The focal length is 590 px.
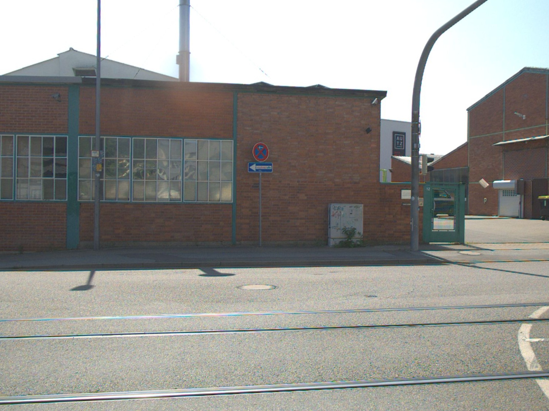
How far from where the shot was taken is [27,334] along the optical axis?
6925mm

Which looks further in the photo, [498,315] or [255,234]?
[255,234]

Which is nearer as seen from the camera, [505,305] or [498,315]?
[498,315]

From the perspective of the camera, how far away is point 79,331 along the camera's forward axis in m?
6.96

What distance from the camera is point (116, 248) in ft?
61.2

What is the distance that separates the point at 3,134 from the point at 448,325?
15946 millimetres

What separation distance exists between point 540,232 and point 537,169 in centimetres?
1159

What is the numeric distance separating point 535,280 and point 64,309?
29.2 ft

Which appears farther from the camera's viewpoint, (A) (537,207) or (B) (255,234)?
(A) (537,207)

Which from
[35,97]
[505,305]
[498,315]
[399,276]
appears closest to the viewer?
[498,315]

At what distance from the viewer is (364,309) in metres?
8.31

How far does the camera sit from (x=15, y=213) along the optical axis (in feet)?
61.5

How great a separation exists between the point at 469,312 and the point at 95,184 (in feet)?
45.2

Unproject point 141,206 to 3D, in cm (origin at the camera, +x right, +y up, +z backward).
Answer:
(-426, -2, -1909)

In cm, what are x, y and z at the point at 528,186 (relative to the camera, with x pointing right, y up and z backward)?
(1546, 111, -3569)

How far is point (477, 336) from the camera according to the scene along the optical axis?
658 cm

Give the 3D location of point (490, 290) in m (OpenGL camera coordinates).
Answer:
(3.83, -1.45, -10.46)

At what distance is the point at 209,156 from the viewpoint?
19.4 m

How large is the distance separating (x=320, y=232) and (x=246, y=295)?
405 inches

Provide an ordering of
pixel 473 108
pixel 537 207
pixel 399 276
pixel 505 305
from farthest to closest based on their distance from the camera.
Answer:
pixel 473 108
pixel 537 207
pixel 399 276
pixel 505 305

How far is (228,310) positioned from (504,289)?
5.26 metres

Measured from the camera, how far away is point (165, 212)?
19.2 meters

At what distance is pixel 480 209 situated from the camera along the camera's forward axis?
40.5 meters
